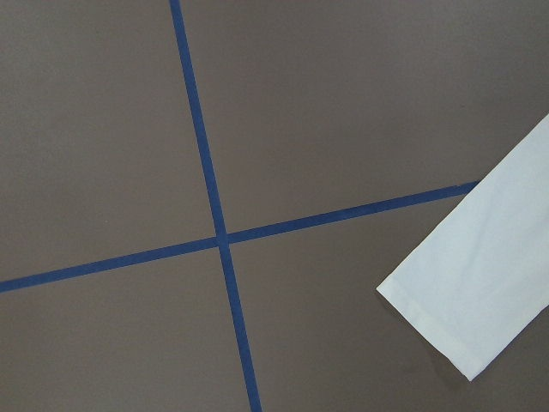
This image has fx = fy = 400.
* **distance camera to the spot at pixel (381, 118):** 39.3 centimetres.
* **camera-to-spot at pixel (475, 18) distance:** 39.9 centimetres.
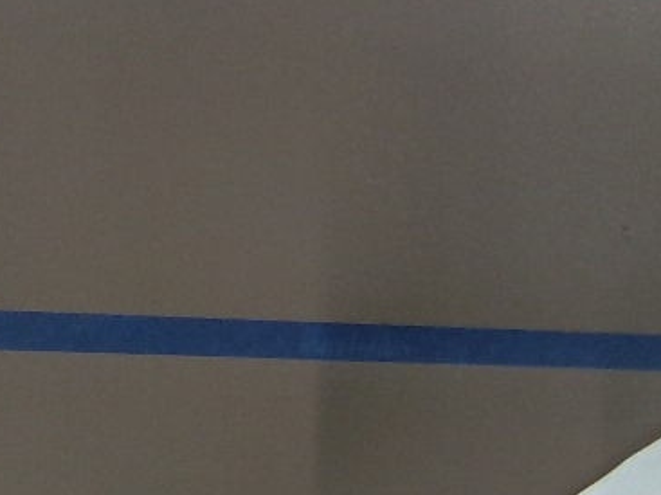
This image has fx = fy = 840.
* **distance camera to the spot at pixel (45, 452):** 20.7 centimetres.
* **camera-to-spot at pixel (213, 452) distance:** 21.4 centimetres.
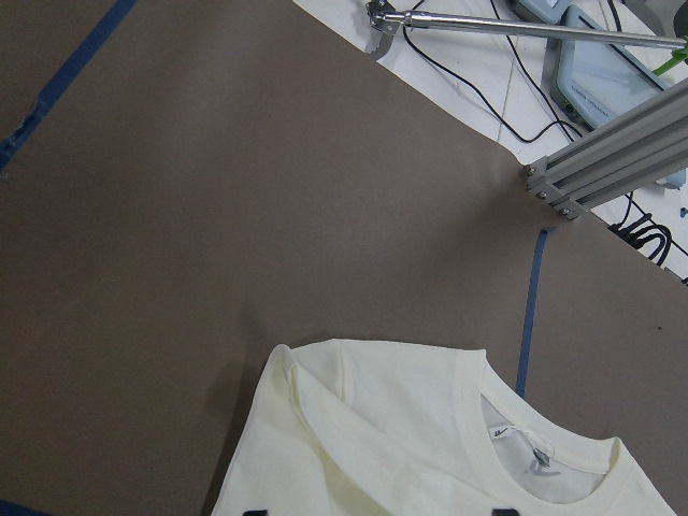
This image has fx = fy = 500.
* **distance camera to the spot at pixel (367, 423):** 33.4 centimetres.
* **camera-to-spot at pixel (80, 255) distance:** 28.1 centimetres.
